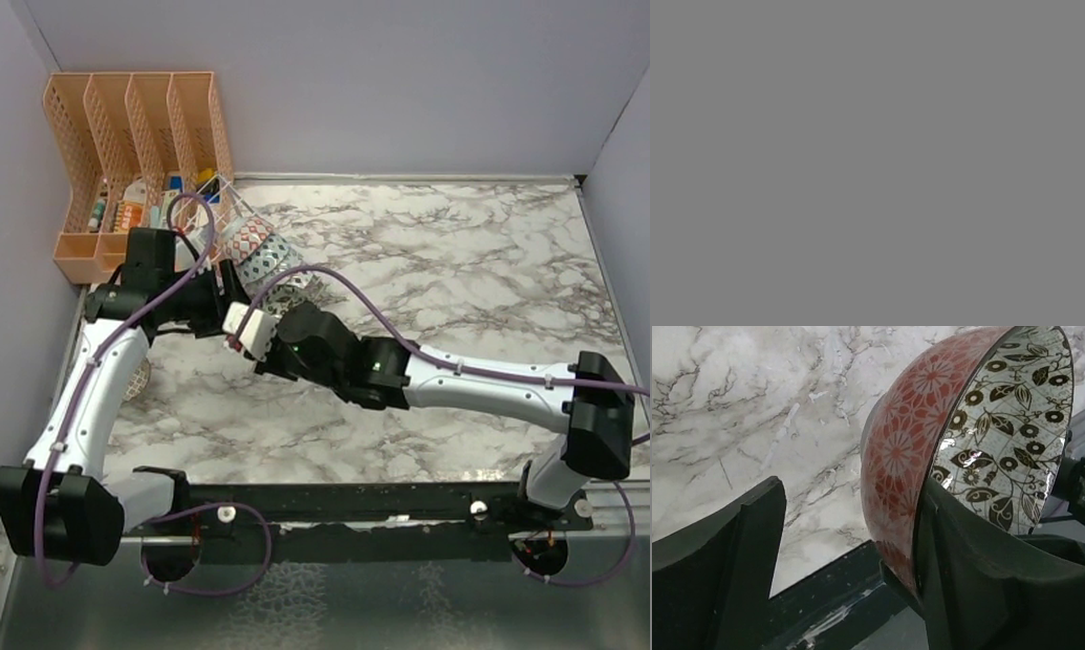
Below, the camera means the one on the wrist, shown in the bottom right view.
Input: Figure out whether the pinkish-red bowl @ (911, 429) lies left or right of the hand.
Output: Right
